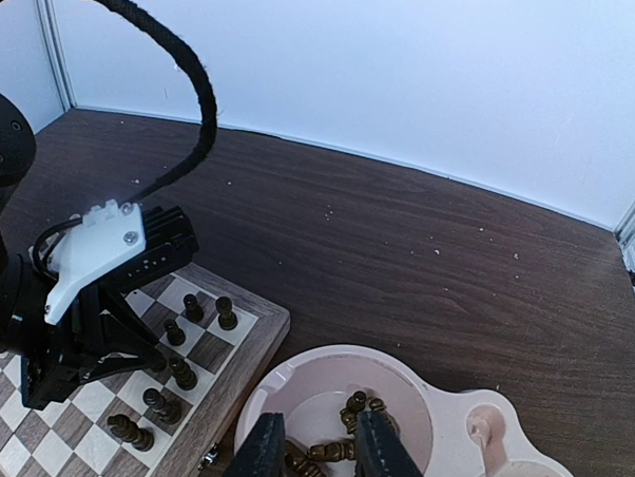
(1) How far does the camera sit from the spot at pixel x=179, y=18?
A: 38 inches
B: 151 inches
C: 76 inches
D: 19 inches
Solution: D
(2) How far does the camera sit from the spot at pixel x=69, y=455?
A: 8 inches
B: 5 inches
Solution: A
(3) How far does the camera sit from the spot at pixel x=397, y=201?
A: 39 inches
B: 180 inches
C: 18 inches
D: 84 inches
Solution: C
